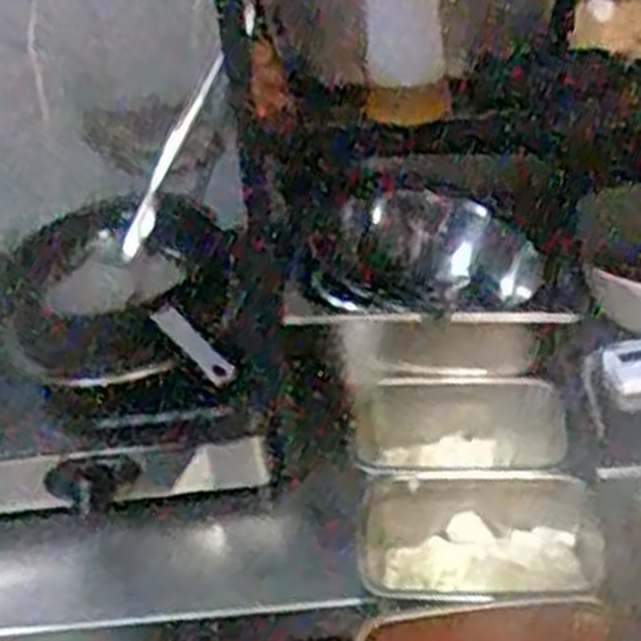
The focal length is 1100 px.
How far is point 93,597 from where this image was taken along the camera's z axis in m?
0.984

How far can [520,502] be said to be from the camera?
2.880 feet

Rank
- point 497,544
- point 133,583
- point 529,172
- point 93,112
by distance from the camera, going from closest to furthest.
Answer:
point 497,544, point 133,583, point 529,172, point 93,112

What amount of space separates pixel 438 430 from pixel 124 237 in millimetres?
383

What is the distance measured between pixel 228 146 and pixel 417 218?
0.214 metres

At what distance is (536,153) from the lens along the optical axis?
107.5cm

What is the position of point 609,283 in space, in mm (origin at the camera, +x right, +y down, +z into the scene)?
(292, -38, 1104)

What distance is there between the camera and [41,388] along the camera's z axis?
1.045m

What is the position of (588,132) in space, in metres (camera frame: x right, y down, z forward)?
(0.250, -0.176, 1.022)

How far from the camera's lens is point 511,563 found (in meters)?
0.858

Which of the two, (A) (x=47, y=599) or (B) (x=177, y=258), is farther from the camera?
(B) (x=177, y=258)

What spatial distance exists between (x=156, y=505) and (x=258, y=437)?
0.357 ft

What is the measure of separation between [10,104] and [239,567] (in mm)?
592

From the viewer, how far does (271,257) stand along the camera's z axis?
3.647ft

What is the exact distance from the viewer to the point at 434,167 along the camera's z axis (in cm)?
115.0

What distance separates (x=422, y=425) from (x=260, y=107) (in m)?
0.371

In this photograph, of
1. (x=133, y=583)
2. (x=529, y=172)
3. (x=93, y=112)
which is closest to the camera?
(x=133, y=583)

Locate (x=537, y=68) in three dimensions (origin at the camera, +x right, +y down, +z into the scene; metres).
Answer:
(0.197, -0.228, 0.996)

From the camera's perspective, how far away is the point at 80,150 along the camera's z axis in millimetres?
1244

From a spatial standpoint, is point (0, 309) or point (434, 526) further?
point (0, 309)

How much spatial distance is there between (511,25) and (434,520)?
44.1 cm

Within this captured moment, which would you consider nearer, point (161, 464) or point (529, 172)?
point (161, 464)

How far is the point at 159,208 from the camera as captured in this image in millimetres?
1138
